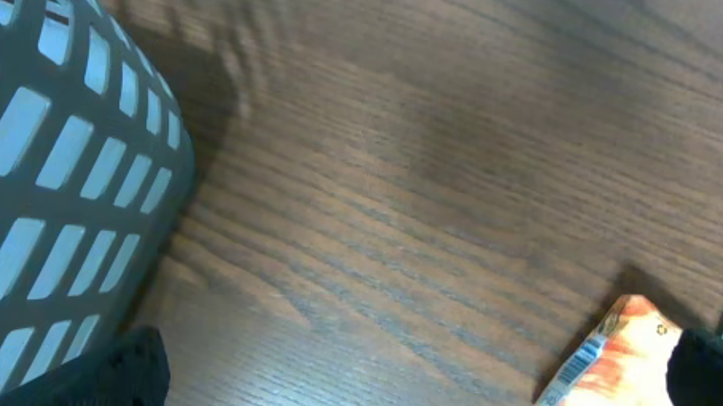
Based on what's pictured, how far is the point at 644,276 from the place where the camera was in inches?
9.99

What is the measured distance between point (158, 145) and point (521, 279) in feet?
0.598

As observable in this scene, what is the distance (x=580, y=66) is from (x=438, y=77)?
81mm

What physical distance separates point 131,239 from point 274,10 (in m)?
0.156

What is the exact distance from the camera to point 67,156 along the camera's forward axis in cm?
16.9

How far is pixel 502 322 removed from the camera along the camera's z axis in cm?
25.9

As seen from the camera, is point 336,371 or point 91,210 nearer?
point 91,210

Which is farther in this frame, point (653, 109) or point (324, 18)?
point (324, 18)

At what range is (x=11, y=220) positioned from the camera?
0.157 m

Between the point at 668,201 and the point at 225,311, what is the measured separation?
0.786 ft

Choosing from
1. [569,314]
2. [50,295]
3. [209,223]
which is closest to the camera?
[50,295]

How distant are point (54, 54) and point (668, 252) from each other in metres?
0.273

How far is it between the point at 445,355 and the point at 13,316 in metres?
0.178

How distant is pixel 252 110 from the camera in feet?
0.976

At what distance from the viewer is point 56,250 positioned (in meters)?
0.183

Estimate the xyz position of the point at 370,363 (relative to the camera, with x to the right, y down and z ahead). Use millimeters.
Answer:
(5, 80, 265)

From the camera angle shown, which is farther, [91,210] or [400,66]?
[400,66]

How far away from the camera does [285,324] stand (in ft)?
0.898

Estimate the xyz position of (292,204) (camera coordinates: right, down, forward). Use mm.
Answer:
(-36, 1, 285)

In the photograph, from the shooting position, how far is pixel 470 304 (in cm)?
26.3

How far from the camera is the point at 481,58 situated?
0.937ft

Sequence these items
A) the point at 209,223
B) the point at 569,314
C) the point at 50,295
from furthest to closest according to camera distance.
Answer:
the point at 209,223 → the point at 569,314 → the point at 50,295

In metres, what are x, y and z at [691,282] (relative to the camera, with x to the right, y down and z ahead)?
(0.170, 0.041, 0.250)
